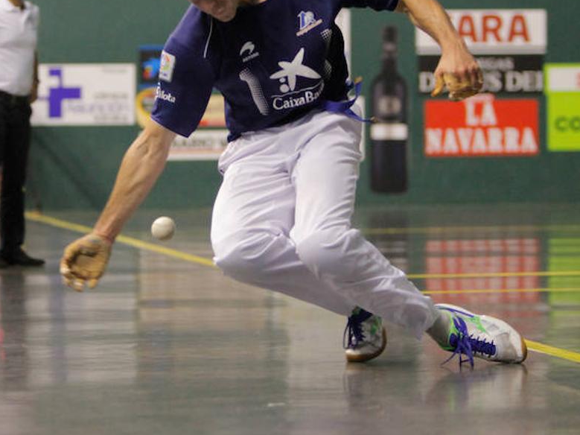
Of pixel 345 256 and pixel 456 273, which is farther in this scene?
pixel 456 273

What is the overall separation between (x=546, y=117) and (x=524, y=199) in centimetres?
91

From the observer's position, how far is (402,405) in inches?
292

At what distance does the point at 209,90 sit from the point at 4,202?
8004 millimetres

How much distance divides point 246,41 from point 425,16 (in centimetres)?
54

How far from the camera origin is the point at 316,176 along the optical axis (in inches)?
326

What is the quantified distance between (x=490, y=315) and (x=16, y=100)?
553 cm

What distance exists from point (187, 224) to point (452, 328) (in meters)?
15.4

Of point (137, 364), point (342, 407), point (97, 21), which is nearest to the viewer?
point (342, 407)

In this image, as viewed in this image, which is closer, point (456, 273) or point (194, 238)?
point (456, 273)

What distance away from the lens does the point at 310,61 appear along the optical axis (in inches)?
330

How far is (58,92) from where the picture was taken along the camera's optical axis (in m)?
29.0

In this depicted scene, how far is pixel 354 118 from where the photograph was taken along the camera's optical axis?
8.63 m

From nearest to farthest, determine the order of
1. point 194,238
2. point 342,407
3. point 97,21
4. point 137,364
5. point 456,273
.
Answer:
point 342,407 → point 137,364 → point 456,273 → point 194,238 → point 97,21

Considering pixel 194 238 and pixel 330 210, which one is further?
pixel 194 238

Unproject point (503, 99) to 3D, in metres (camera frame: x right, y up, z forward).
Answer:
(2.25, 1.24, 29.64)

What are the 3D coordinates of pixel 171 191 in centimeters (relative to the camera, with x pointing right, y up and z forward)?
(-123, 27, 2918)

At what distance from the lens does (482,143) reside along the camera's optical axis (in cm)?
2959

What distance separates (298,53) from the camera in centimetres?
832

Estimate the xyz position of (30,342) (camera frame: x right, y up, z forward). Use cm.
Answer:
(-93, -45, 1003)

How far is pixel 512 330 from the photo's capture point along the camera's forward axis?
28.9 ft

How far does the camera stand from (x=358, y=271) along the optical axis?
8.08m

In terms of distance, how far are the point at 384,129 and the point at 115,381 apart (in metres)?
21.2
